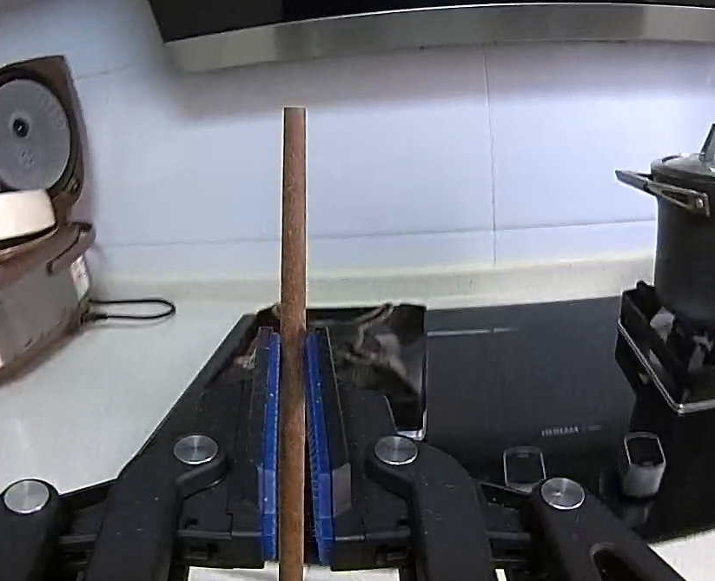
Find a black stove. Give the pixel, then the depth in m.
[671, 420], 0.449 meters
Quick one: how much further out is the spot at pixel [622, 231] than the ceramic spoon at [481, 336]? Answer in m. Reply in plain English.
There isn't a ceramic spoon in this view.
